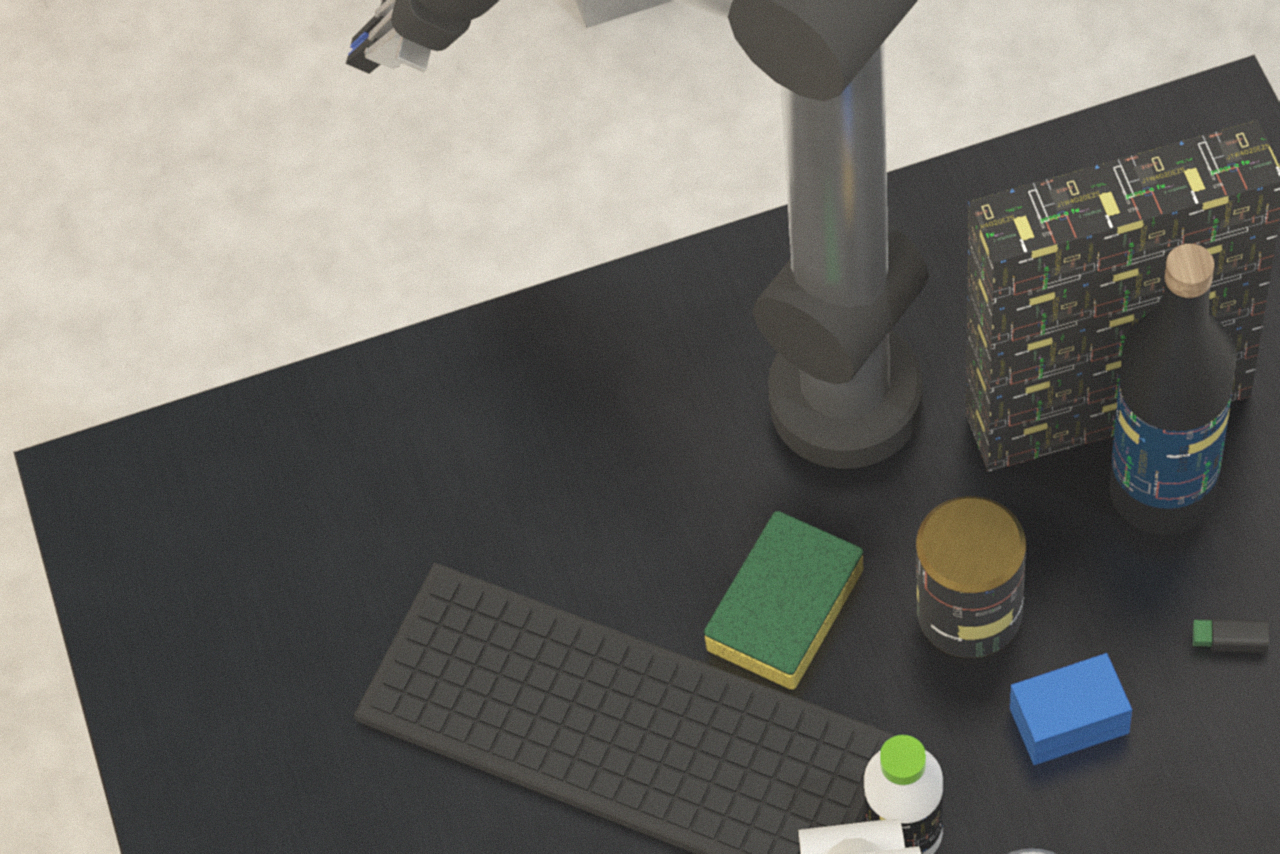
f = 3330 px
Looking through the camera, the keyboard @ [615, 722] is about 7.6 ft away.
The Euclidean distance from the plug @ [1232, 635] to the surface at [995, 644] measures 0.5 ft.
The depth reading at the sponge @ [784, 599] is 7.7 ft.
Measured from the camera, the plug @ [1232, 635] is 7.6 ft away.
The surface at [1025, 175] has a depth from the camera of 8.3 ft.
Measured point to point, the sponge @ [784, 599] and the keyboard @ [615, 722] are 0.5 ft apart.
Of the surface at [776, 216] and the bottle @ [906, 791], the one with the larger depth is the surface at [776, 216].
